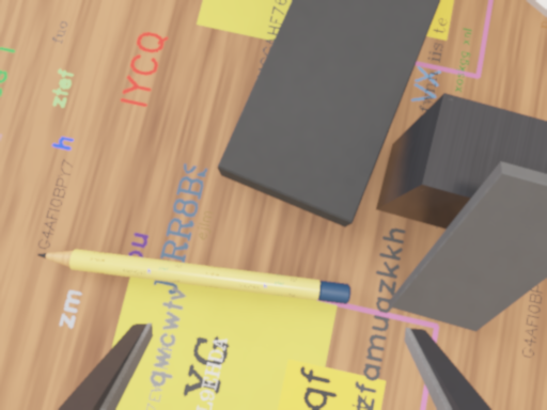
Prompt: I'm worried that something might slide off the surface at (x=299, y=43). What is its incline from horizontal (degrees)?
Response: 0

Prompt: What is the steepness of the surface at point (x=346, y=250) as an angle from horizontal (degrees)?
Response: 0

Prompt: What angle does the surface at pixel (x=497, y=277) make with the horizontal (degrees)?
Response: 60

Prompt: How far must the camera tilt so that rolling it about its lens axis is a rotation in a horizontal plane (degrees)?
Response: 8

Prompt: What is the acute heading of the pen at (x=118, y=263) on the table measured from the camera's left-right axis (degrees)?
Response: 7

